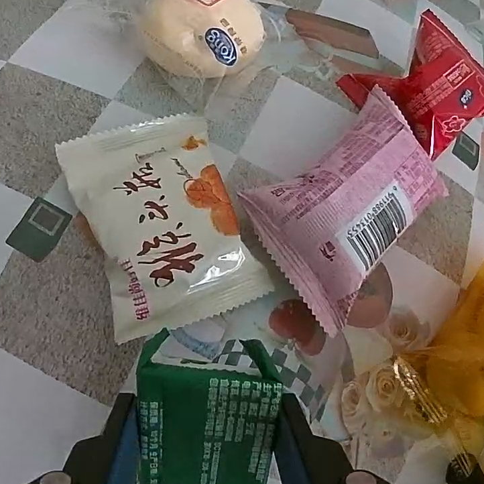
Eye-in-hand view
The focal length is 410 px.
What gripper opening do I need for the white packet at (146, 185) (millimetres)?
52 millimetres
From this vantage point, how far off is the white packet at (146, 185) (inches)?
6.0 inches
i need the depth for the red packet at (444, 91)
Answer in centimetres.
15.8 centimetres
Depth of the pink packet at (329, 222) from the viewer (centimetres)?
14.2 centimetres
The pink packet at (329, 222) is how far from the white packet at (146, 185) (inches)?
2.7 inches
